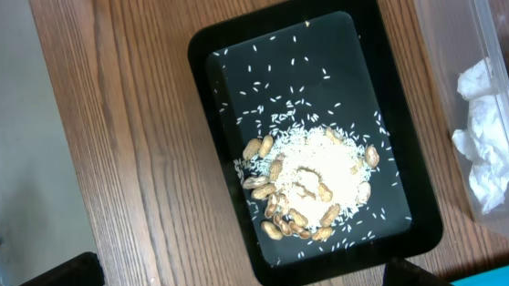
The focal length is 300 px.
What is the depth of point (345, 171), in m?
0.315
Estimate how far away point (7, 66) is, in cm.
116.3
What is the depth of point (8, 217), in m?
1.187
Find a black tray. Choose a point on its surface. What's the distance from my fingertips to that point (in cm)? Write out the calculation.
Where the fingertips would meet: pixel (240, 269), depth ≈ 9.5 cm
Black tray: pixel (363, 86), depth ≈ 31.7 cm
Ahead = object depth - fingertip depth = 31.7 - 9.5 = 22.2 cm
Right of the fingertips ≈ 13.0 cm
Down from the fingertips ≈ -11.8 cm
Total distance = √(ahead² + right² + down²) = √(22.2² + 13.0² + (-11.8)²) = 28.3 cm
